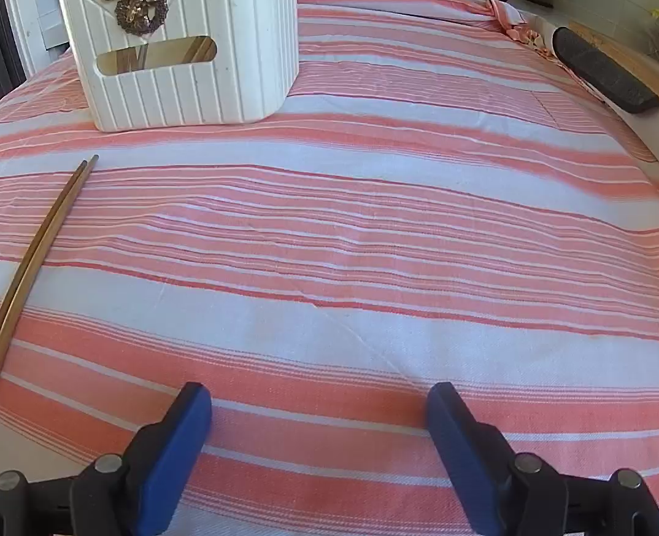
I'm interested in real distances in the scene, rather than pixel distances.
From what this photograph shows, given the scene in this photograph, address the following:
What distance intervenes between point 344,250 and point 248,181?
0.070m

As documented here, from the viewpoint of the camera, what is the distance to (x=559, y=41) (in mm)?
386

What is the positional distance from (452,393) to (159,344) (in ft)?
0.342

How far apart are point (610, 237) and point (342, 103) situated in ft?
0.663

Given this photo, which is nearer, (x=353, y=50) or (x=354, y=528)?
(x=354, y=528)

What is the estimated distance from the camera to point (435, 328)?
0.452 feet

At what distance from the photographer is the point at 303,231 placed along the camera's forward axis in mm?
171

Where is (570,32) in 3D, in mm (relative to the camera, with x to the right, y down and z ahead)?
(337, -331, 368)

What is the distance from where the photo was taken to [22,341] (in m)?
0.124

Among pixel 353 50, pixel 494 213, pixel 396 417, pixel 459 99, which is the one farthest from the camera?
pixel 353 50

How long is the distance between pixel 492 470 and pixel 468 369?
5.9cm

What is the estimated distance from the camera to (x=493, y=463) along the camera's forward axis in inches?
2.80

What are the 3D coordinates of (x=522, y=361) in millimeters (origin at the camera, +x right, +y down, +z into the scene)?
(74, 35, 127)

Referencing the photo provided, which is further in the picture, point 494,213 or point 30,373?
point 494,213

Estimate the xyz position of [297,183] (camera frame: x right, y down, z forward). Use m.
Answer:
(-0.017, -0.044, 0.193)

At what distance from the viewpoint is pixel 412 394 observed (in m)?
0.120

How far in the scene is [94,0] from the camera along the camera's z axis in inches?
6.46

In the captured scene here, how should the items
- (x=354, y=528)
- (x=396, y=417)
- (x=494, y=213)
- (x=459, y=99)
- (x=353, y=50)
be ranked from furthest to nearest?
(x=353, y=50) > (x=459, y=99) > (x=494, y=213) > (x=396, y=417) > (x=354, y=528)

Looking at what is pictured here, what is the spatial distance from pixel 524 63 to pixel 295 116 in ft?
1.118

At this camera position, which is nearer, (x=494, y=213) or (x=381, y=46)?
(x=494, y=213)

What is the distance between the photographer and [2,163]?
235 millimetres

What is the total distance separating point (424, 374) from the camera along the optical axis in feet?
0.411

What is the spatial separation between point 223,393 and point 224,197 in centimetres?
10.5
